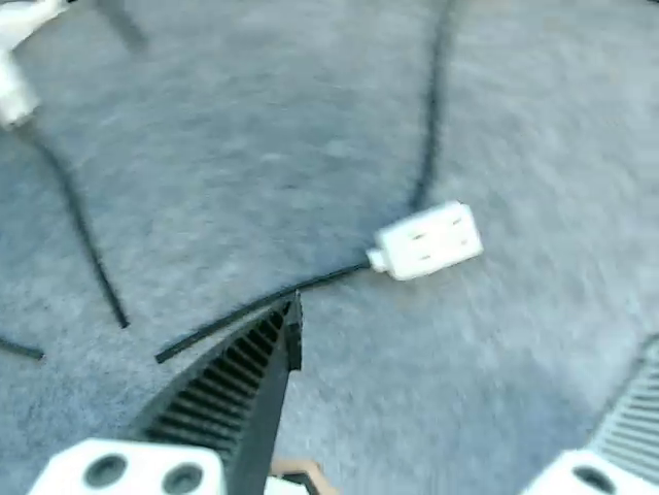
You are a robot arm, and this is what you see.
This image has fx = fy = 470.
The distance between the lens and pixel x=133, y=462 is 7.7cm.
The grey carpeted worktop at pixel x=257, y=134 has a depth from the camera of 29.7cm.
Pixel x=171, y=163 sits 30.5cm from the camera.
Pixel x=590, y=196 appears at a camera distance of 26.7cm.
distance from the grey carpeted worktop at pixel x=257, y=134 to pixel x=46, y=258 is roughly 16.1cm
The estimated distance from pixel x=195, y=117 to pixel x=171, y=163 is 3.4cm.
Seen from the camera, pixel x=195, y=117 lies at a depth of 30.6cm.
